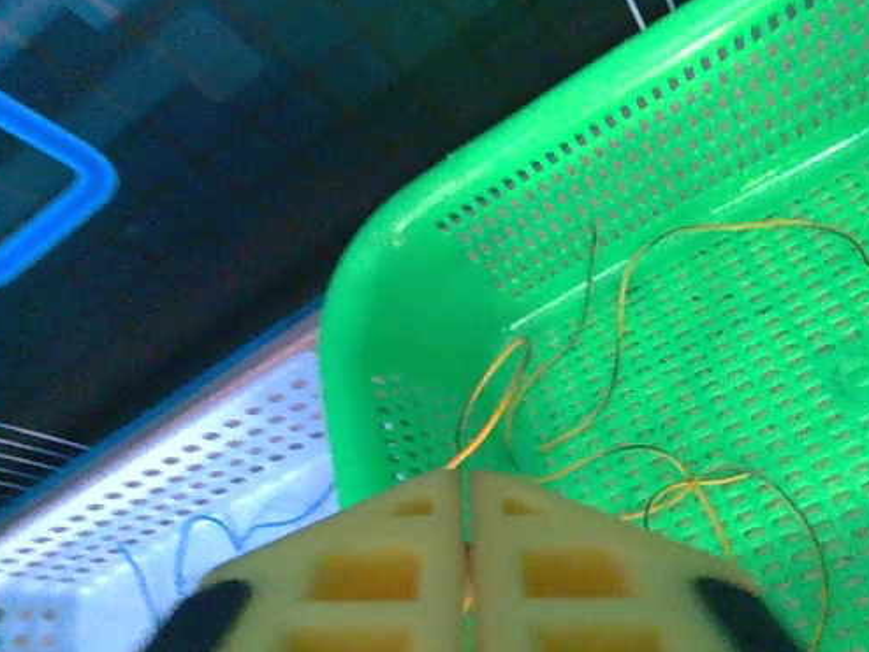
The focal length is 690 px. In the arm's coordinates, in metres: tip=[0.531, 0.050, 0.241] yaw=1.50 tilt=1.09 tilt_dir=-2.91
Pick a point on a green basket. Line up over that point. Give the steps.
Green basket: pixel (832, 86)
Spot straight below the gripper: (764, 611)
Gap right in the image: about 0.079 m
Gap up in the image: about 0.197 m
Image right, in the arm's axes = (cos(yaw), sin(yaw)) = (cos(1.50), sin(1.50)) = (0.071, 0.997)
Image up, in the arm's axes = (-sin(yaw), cos(yaw)) = (-0.997, 0.071)
Move = gap right * image right + gap up * image up = 0.079 * (0.071, 0.997) + 0.197 * (-0.997, 0.071) = (-0.191, 0.093) m
Target = tip + move = (0.531, 0.050) + (-0.191, 0.093) = (0.340, 0.143) m
Distance to move = sqrt((-0.191)^2 + 0.093^2) = 0.212 m
Lined up already (within 0.02 m)? 0.212 >= 0.02, so no
